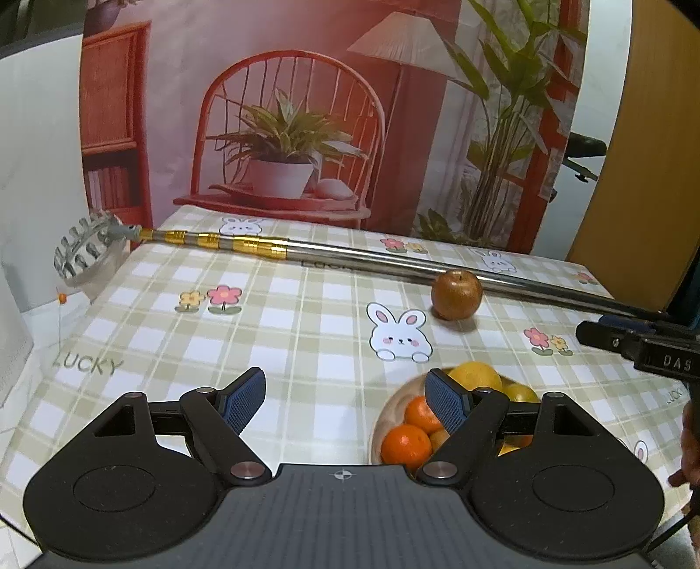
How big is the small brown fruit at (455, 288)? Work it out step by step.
True size ~ 6.0 cm
Opposite edges: (453, 270), (460, 319)
Size in the image = sqrt((460 - 453)**2 + (319 - 270)**2) = 49 px
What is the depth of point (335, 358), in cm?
32.1
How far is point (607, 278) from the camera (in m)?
0.609
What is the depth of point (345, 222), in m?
0.768
